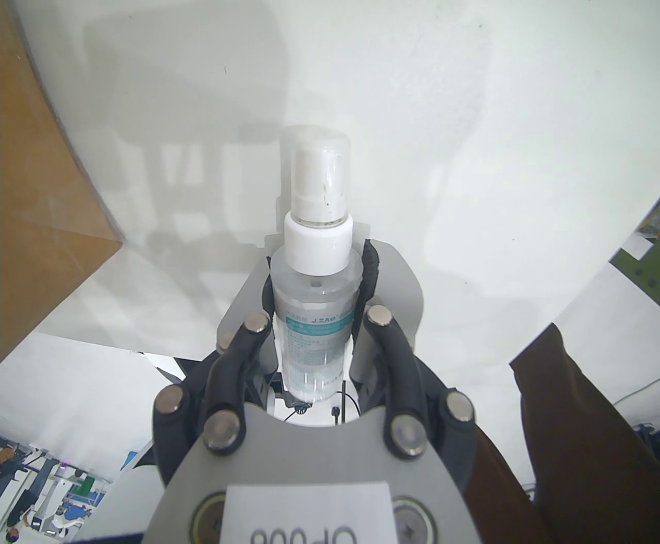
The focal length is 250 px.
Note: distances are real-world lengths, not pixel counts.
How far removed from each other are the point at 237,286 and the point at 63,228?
8.0 cm

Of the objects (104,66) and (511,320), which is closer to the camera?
(104,66)

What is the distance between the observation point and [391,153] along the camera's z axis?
0.310 ft

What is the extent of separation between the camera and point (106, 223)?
0.394 feet

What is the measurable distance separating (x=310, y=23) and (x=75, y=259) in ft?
0.429

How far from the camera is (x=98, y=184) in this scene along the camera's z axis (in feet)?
0.362

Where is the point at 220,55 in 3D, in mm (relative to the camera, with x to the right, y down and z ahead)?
(-33, -70, 78)

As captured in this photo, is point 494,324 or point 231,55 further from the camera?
point 494,324

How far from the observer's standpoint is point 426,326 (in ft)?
0.501

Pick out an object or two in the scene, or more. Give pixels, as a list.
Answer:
- clear spray bottle [316,241]

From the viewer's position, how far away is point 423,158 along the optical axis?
94mm

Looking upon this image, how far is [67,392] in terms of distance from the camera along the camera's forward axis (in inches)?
66.83

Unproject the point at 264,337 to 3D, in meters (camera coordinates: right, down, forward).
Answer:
(-0.019, 0.024, 0.083)

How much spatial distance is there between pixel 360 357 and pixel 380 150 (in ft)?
0.255

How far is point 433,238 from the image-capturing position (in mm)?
115

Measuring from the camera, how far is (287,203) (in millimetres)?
111

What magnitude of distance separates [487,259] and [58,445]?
422.6cm

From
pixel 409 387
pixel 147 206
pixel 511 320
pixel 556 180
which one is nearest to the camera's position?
pixel 409 387
